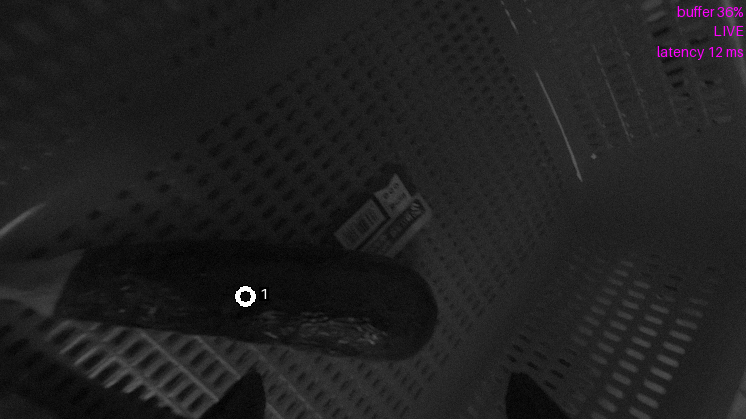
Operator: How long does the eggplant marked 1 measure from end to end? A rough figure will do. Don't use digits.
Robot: Fifteen centimetres.
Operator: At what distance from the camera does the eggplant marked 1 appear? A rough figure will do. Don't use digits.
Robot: Eleven centimetres.
